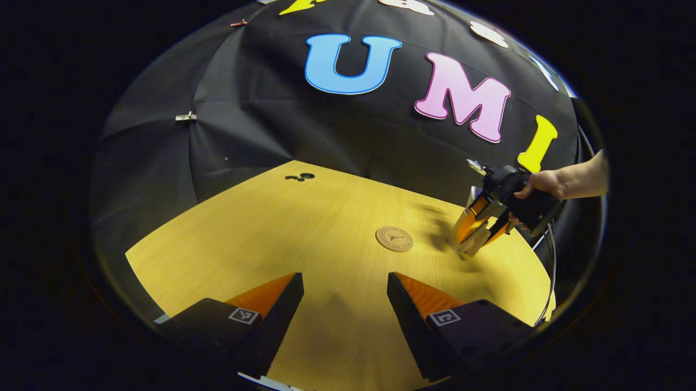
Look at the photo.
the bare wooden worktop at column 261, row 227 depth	12.3 in
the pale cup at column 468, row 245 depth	12.7 in
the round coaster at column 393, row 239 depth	14.4 in
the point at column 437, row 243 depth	14.7 in
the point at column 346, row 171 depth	26.3 in
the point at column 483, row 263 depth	12.1 in
